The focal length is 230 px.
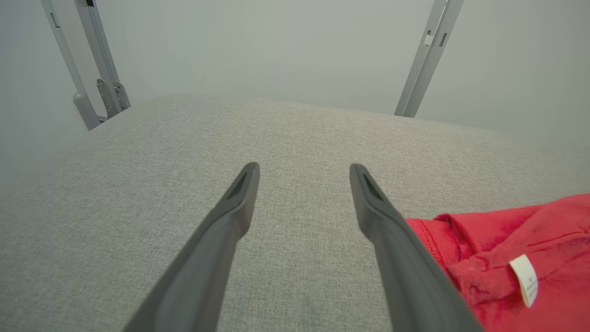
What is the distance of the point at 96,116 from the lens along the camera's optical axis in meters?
0.726

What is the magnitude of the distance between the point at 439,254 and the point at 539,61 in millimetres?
802

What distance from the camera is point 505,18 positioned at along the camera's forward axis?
1.843 feet

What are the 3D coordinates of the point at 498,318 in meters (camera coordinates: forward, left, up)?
(0.149, -0.144, -0.116)

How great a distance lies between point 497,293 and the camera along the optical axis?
15.2 cm

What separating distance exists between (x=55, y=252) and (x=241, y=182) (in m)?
0.206

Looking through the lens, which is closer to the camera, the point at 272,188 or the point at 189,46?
the point at 272,188

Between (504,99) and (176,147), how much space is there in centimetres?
91.7

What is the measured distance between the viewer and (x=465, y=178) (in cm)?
28.1

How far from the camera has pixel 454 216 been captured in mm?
200

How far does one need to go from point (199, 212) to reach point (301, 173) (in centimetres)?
11.6

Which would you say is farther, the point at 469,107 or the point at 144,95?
the point at 144,95

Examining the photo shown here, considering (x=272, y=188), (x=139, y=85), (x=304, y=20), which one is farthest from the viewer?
(x=139, y=85)

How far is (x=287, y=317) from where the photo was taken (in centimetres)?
15.4

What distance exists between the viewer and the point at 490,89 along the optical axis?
0.670m

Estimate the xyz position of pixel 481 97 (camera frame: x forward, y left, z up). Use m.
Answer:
(0.686, -0.583, 0.187)

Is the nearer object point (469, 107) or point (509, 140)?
point (509, 140)

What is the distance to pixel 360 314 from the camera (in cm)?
15.8

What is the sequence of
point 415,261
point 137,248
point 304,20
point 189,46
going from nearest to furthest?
point 415,261 → point 137,248 → point 304,20 → point 189,46

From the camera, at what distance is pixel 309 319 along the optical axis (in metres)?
0.154

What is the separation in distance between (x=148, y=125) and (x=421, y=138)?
43.0 centimetres

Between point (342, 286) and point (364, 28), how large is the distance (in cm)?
65.6

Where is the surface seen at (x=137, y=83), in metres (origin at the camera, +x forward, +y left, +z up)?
(0.784, 0.571, 0.264)
